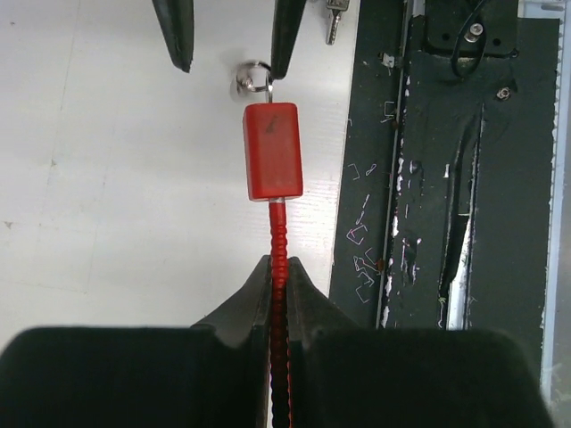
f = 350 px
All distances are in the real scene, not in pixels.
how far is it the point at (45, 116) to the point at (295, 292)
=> Somewhere around 297 millimetres.
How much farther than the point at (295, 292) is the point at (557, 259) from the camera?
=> Estimated 164 millimetres.
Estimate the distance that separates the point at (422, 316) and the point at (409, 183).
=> 104 millimetres
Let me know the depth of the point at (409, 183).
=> I'd estimate 273 millimetres.
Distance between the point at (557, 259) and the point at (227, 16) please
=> They're about 329 millimetres apart.
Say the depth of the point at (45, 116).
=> I'd estimate 286 millimetres.
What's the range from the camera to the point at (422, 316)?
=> About 266 millimetres.
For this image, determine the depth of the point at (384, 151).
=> Looks like 294 millimetres.
